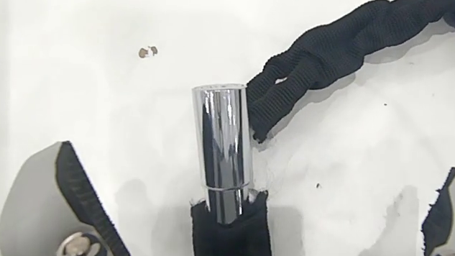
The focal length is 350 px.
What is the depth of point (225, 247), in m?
0.122
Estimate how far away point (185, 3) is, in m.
0.174
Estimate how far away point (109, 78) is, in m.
0.165
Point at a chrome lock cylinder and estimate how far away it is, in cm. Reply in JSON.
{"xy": [221, 132], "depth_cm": 11.3}
